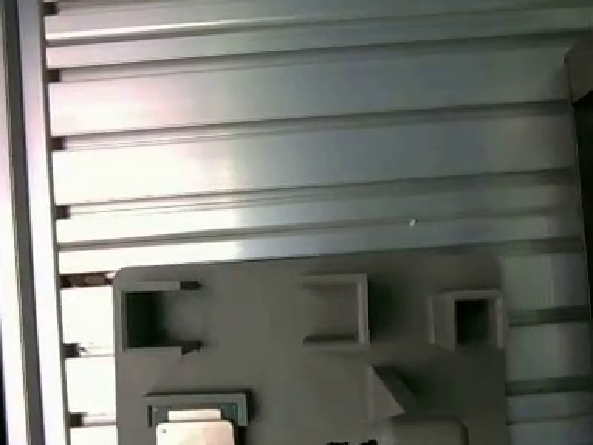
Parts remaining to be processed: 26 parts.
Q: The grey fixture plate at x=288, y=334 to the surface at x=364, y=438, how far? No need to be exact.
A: 71 millimetres
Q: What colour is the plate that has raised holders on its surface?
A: The plate is grey.
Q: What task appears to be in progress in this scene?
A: Handling small parts at a fixture.
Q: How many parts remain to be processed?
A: There are 26 parts remaining to be processed.
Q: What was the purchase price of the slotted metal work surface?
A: The price of the work surface cannot be determined from the photo.
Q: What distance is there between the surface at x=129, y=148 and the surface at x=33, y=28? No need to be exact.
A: 90 millimetres
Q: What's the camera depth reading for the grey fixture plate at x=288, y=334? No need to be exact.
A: 339 millimetres
